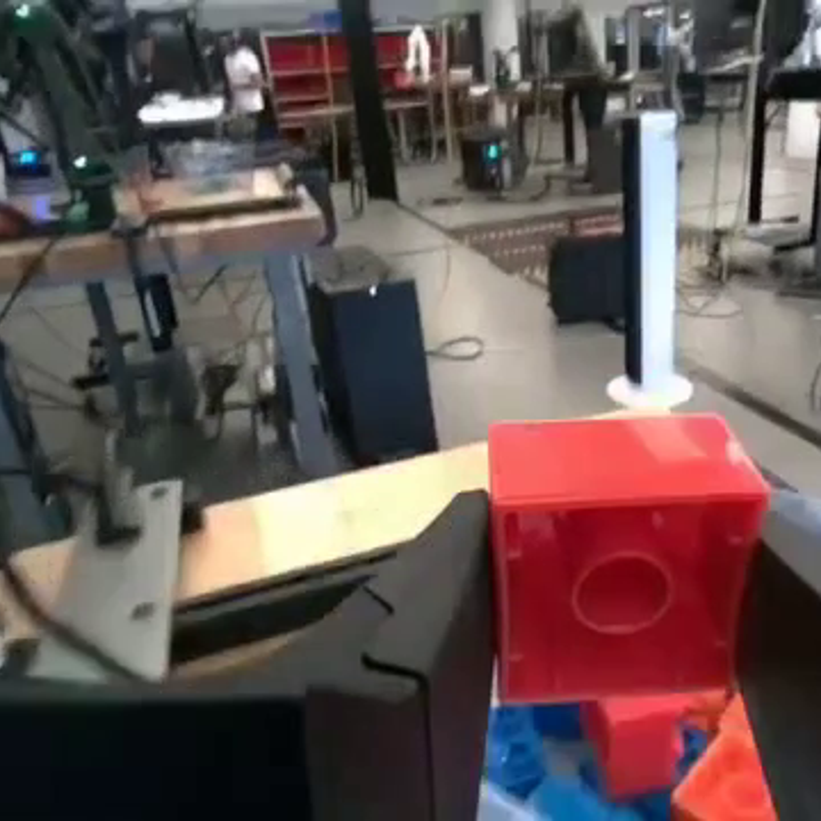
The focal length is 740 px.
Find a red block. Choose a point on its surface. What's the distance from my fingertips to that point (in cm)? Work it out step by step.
Where the fingertips would meet: at (590, 534), depth ~ 10.9 cm
Red block: at (621, 548), depth ~ 8.6 cm
Forward = object depth - fingertip depth = 8.6 - 10.9 = -2.3 cm
Right of the fingertips ~ 0.1 cm
Down from the fingertips ~ -0.2 cm
Straight-line distance = sqrt(forward**2 + right**2 + down**2) = sqrt((-2.3)**2 + 0.1**2 + (-0.2)**2) = 2.3 cm
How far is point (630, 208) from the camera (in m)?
2.198
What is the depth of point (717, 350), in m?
2.756
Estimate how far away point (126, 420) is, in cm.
220.7
